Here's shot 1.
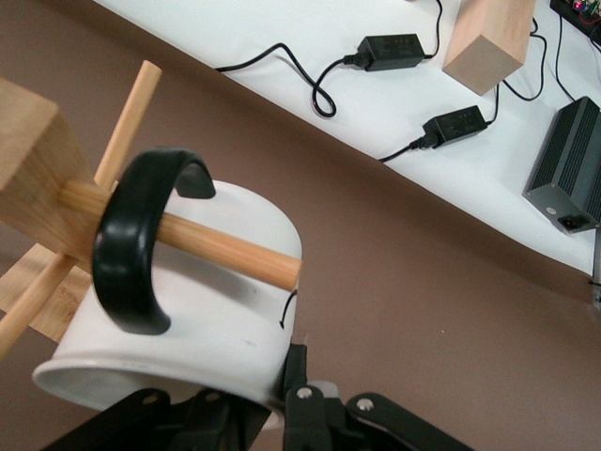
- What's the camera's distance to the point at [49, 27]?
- About 42.0 centimetres.
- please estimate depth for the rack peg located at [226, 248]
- About 9.7 centimetres.
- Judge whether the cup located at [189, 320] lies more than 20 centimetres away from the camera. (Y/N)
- N.
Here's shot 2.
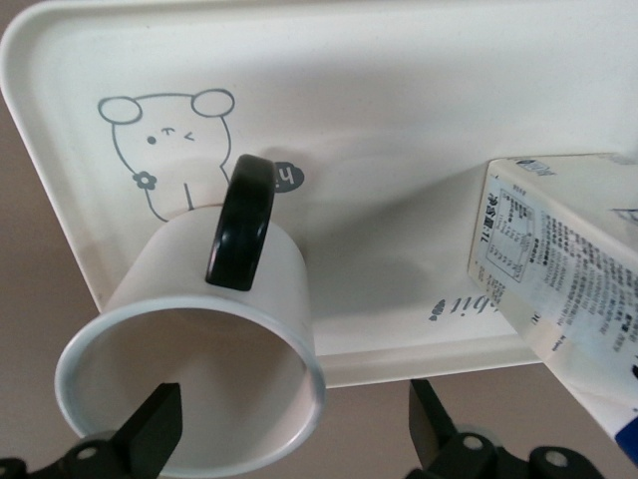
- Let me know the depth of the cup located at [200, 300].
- About 12.1 centimetres.
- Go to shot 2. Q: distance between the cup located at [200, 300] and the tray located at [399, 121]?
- About 12.3 centimetres.
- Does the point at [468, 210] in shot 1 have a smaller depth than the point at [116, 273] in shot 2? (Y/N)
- N.
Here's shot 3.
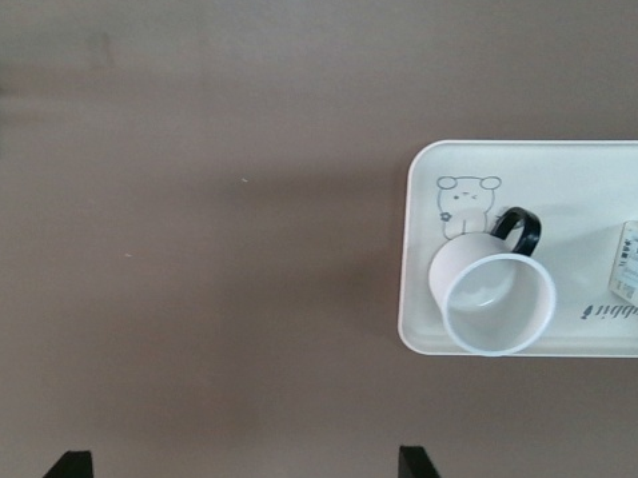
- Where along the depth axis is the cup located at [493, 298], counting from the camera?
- About 53.6 centimetres.
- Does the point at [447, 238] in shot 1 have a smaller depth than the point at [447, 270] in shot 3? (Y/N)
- N.
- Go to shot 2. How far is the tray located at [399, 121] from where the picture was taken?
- About 18.2 centimetres.
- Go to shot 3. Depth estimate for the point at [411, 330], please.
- About 54.2 centimetres.
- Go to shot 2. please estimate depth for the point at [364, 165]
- About 19.1 centimetres.
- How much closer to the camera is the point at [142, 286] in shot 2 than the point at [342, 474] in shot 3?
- 46.5 centimetres.
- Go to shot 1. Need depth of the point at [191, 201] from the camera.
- About 13.9 centimetres.
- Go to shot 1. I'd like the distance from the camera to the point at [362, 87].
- About 57.3 centimetres.
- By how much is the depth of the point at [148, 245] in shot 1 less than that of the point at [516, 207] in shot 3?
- 38.8 centimetres.
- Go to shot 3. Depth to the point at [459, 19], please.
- About 46.2 centimetres.
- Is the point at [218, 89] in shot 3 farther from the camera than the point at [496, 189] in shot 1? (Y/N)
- N.
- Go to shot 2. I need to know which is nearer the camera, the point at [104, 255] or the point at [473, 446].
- The point at [473, 446].
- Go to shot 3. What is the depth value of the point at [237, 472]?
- About 59.3 centimetres.
